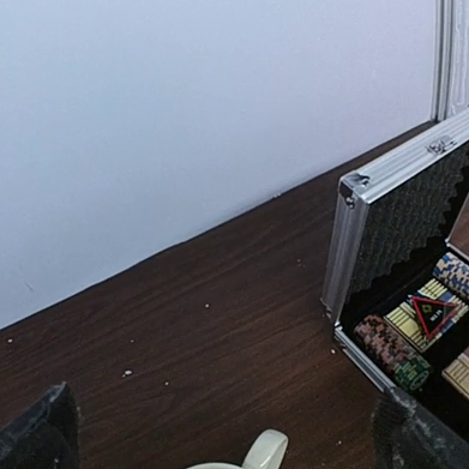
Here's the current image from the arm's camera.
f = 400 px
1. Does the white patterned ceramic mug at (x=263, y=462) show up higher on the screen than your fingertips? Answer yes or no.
No
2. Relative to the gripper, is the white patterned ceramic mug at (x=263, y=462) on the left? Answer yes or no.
No
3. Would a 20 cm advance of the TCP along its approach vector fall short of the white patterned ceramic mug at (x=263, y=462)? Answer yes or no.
No
